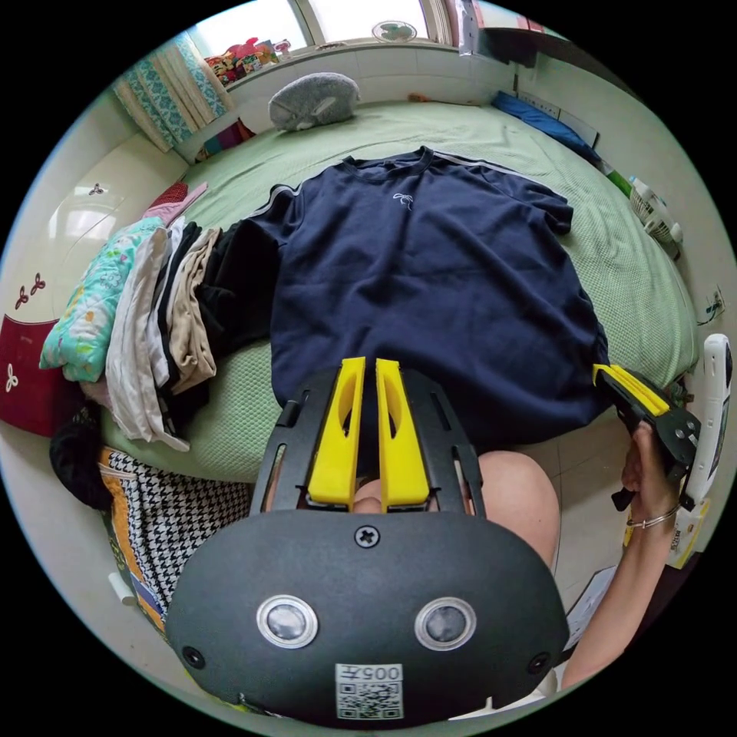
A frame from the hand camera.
What is the depth value of the point at (509, 267), in cm? About 30.0 centimetres
Find the depth of the point at (237, 504). (in cm) About 71.9 centimetres
Checking: how far is the point at (198, 401) from the point at (259, 447), in cm? About 16.7 centimetres
does the point at (221, 367) exceed 15 centimetres in distance from the camera
True or false? True
